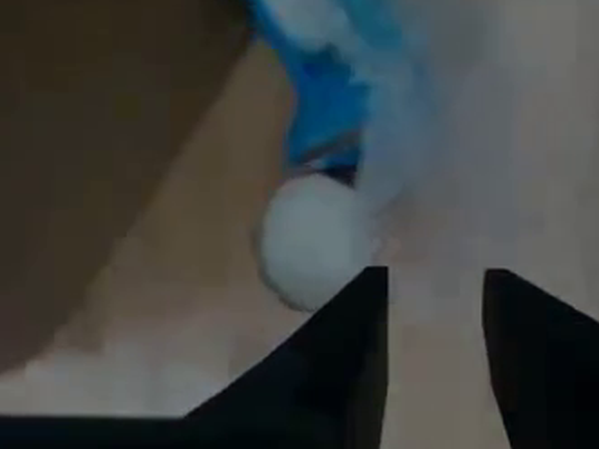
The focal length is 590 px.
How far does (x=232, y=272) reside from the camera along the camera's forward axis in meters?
0.298

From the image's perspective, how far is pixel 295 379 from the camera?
66 mm

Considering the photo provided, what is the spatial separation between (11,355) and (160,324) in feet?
0.309

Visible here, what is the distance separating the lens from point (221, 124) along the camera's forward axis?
11.59 inches

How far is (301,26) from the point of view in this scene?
0.207m

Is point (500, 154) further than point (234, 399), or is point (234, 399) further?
point (500, 154)

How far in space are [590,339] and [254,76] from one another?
0.236 meters

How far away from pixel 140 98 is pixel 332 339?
0.209 meters

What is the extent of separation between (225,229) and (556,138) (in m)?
0.162

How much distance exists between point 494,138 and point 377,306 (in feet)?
0.543

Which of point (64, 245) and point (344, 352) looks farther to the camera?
point (64, 245)

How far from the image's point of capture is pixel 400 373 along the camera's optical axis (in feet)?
0.854

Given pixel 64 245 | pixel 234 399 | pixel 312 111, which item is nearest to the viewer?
pixel 234 399

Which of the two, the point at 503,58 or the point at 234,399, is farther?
the point at 503,58

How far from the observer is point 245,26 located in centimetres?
27.1

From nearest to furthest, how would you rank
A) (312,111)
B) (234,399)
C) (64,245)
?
(234,399), (312,111), (64,245)

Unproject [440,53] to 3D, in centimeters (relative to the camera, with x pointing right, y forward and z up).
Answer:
(5.9, 23.7, 7.2)

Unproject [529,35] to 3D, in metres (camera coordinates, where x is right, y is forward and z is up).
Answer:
(0.091, 0.220, 0.075)

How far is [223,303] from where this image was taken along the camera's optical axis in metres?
0.303

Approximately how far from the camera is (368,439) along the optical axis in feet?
0.256

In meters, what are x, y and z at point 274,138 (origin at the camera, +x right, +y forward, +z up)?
(-0.011, 0.281, 0.041)

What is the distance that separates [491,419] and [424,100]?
5.41 inches

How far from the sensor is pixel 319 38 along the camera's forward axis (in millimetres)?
207
